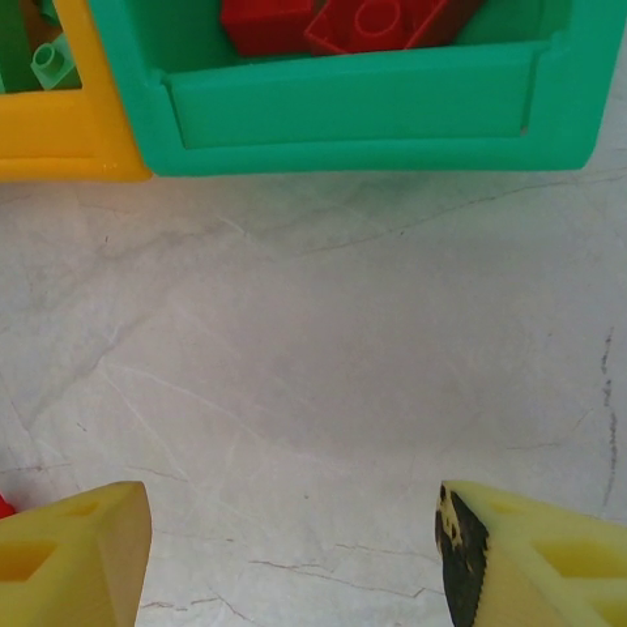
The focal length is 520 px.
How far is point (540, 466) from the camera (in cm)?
13.5
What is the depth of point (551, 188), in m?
0.147
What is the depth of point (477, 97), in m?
0.119
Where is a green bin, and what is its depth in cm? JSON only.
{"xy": [355, 111], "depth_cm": 12.9}
